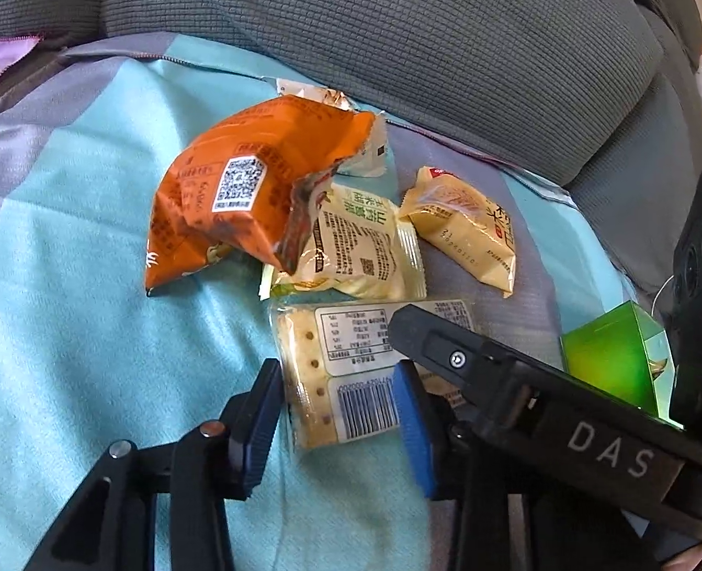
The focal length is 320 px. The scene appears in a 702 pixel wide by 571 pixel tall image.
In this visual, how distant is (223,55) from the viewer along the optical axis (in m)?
0.212

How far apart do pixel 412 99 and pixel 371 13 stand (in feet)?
0.324

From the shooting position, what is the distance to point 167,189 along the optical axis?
9.7 cm

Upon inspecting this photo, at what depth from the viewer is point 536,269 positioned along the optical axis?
25.4 cm

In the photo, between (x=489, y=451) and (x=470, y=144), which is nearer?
(x=489, y=451)

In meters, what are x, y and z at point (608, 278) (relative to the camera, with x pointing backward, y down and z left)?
(-0.357, -0.011, -0.376)

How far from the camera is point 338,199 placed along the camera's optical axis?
0.158 m

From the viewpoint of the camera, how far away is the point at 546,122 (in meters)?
0.284

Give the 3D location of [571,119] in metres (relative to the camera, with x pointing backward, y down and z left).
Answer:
(-0.279, -0.198, -0.265)

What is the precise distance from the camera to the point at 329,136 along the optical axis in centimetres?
9.7

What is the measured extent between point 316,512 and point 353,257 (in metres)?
0.108

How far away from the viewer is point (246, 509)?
0.299 feet

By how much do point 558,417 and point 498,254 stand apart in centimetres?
15.2

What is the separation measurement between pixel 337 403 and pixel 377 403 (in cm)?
1.6

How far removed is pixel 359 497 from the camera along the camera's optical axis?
0.110 meters

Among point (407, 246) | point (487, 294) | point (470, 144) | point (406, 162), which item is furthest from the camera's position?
point (470, 144)

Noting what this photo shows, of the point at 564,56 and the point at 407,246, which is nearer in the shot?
the point at 407,246

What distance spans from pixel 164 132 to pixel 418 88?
0.745ft

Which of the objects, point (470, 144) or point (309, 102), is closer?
point (309, 102)

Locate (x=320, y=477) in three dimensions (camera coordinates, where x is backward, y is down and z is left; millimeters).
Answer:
(-108, 74, 11)

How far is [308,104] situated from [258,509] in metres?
0.144

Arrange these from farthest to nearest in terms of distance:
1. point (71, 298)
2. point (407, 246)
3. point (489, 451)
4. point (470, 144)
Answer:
point (470, 144), point (407, 246), point (71, 298), point (489, 451)

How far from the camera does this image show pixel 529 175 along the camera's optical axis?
35.0cm
